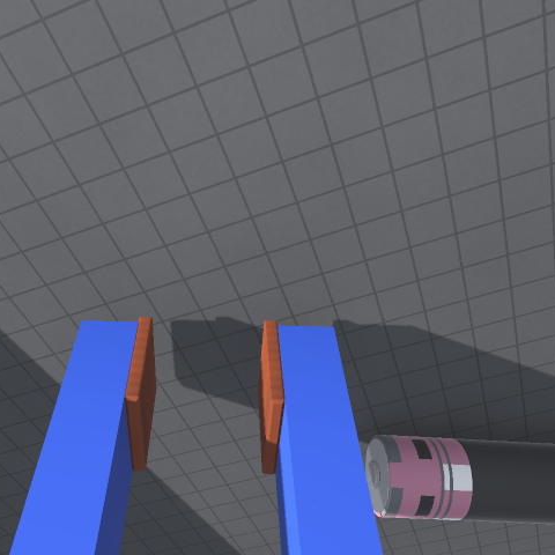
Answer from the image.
How far does the hand have to reach forward to get level with the point at (326, 230)? Answer: 0.7 cm.
left/right distance from the fingertips to the point at (361, 215) Answer: Right 2.8 cm.
Euclidean distance, fingertips → the battery? Answer: 6.9 cm.
How should I move, left or right, to get my gripper in line with the point at (326, 230)? Answer: Right.
